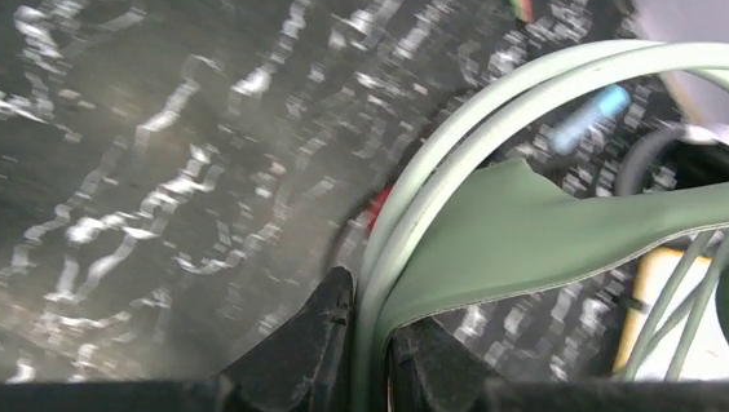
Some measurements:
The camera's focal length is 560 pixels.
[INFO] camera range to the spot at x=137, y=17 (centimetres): 39.3
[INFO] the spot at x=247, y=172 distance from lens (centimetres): 44.3
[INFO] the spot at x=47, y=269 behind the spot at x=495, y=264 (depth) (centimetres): 26.9
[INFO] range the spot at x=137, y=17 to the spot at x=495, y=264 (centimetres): 36.4
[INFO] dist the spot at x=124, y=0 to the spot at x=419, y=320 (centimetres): 36.7
